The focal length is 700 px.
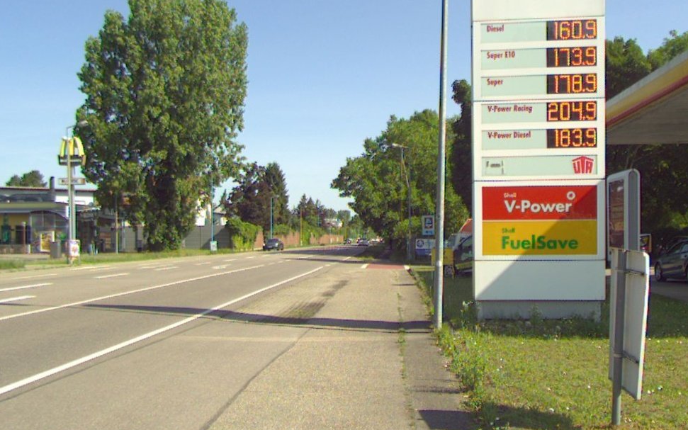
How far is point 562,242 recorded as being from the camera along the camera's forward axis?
10957mm

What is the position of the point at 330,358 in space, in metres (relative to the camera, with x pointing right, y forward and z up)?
(-0.16, 8.16, -1.63)

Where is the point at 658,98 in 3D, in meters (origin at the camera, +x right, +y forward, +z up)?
(8.45, 18.91, 2.98)

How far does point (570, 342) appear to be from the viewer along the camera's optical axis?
8623mm

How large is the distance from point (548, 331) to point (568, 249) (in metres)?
1.66

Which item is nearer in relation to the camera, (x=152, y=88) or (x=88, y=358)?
(x=88, y=358)

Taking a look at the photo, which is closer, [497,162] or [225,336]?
[225,336]

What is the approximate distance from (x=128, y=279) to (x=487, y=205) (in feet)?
40.2

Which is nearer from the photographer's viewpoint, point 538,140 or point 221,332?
point 221,332

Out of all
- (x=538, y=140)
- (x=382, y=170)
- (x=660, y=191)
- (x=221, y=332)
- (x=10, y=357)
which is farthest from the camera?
(x=382, y=170)

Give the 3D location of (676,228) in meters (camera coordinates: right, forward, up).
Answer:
(19.59, 41.24, -0.79)

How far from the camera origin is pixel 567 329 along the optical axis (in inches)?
393

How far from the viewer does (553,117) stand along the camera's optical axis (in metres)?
11.0

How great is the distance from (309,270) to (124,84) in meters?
45.9

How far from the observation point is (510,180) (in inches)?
434

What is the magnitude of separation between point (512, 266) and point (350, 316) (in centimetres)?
305

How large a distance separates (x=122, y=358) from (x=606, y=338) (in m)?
5.09

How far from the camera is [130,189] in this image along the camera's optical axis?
65808 millimetres

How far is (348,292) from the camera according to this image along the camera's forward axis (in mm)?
17278

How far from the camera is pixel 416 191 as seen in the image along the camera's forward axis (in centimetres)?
5941

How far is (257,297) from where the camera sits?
15593mm

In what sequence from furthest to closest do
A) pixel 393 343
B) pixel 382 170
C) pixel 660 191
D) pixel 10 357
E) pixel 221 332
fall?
pixel 382 170 > pixel 660 191 > pixel 221 332 > pixel 393 343 > pixel 10 357

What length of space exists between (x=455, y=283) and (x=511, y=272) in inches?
281
